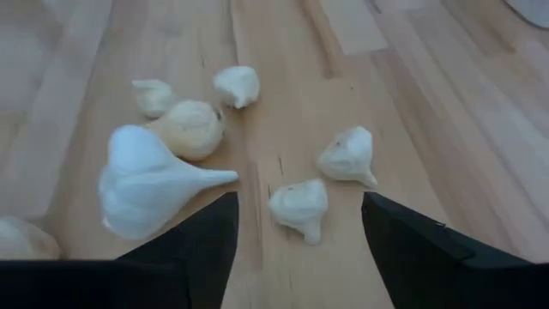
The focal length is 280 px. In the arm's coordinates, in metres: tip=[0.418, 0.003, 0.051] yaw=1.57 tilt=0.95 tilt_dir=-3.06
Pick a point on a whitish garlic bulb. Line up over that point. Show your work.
Whitish garlic bulb: pixel (298, 202)
Where the gripper would land: (306, 245)
Offset right in the image ≈ -0.004 m
Offset up in the image ≈ 0.017 m
Image right, in the arm's axes = (cos(yaw), sin(yaw)) = (cos(1.57), sin(1.57)) = (0.001, 1.000)
Image up, in the arm's axes = (-sin(yaw), cos(yaw)) = (-1.000, 0.001)
Move = offset right × image right + offset up × image up = -0.004 × (0.001, 1.000) + 0.017 × (-1.000, 0.001) = (-0.017, -0.004) m
Goal = tip + move = (0.418, 0.003) + (-0.017, -0.004) = (0.401, -0.001) m
Length of the move = √((-0.017)² + (-0.004)²) = 0.017 m
Lined up already (within 0.02 m)? 0.017 < 0.02, so yes
